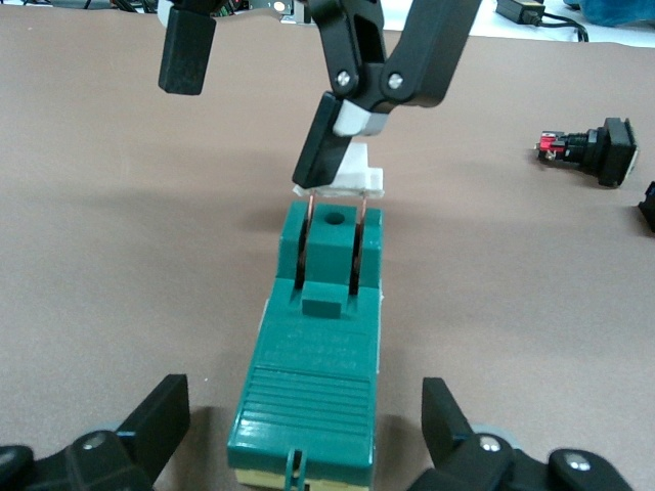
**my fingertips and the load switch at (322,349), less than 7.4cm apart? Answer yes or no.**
yes

